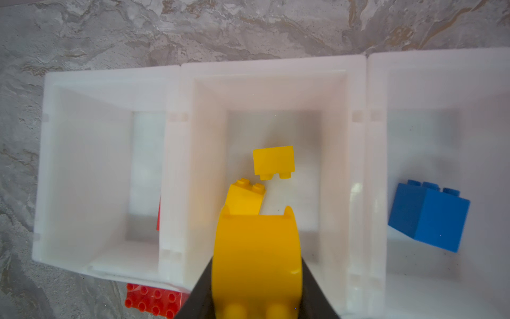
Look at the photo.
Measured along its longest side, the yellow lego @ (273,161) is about 3 centimeters.
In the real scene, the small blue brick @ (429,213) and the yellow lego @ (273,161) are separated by 12 centimeters, point to point.
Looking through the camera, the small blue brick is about 14 centimeters away.
